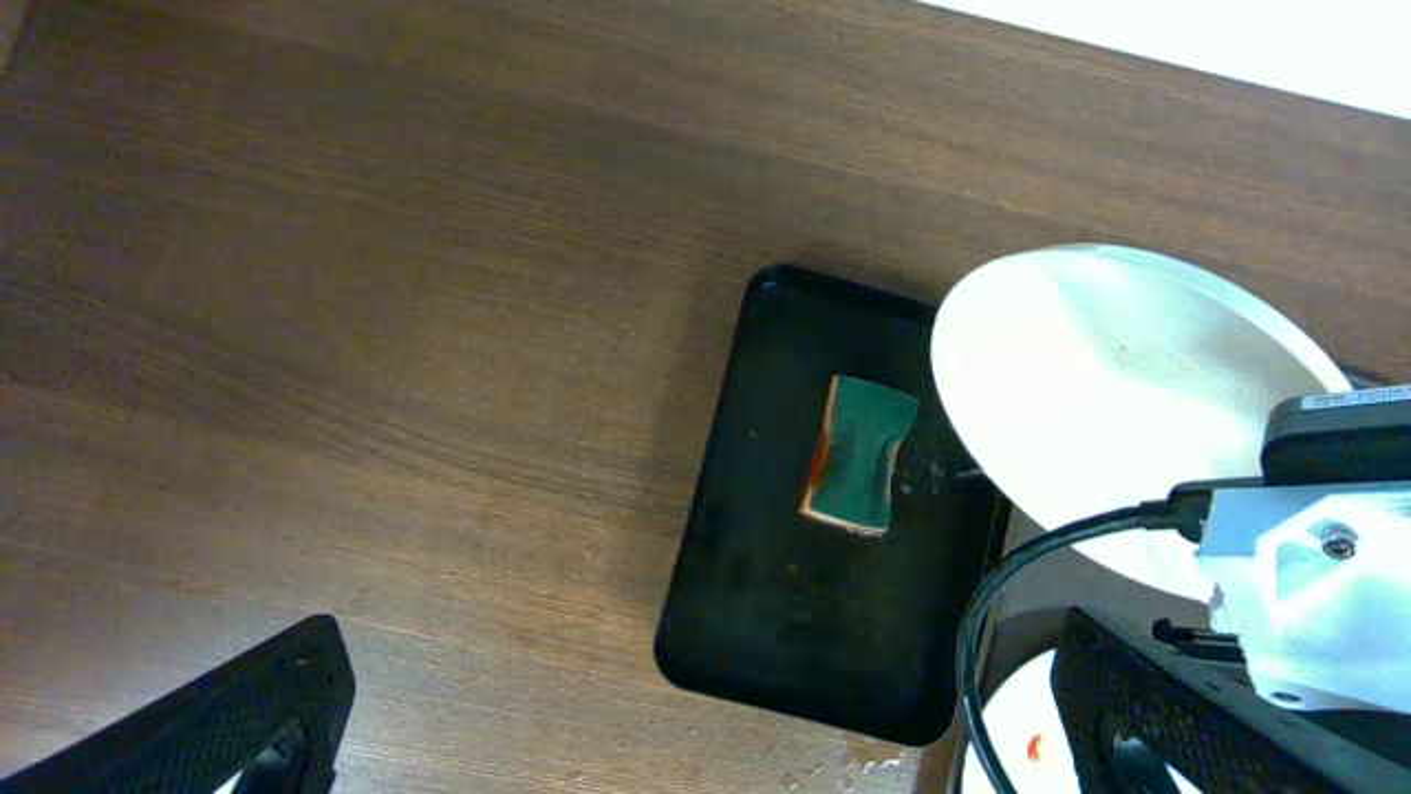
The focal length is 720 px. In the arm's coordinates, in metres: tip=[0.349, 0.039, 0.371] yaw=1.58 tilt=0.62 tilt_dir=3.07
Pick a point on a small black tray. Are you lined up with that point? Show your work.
Small black tray: pixel (796, 596)
Where the gripper would land if it went straight down: (672, 541)
Error right in the picture ~ 0.083 m
Error up in the picture ~ -0.035 m
Picture right, in the arm's axes = (cos(yaw), sin(yaw)) = (cos(1.58), sin(1.58)) = (-0.009, 1.000)
Picture up, in the arm's axes = (-sin(yaw), cos(yaw)) = (-1.000, -0.009)
Move = error right * picture right + error up * picture up = 0.083 * (-0.009, 1.000) + (-0.035) * (-1.000, -0.009) = (0.034, 0.083) m
New position = tip + move = (0.349, 0.039) + (0.034, 0.083) = (0.383, 0.122) m
Distance to move = sqrt(0.034**2 + 0.083**2) = 0.090 m
Lined up (within 0.02 m)? 0.090 >= 0.02, so no
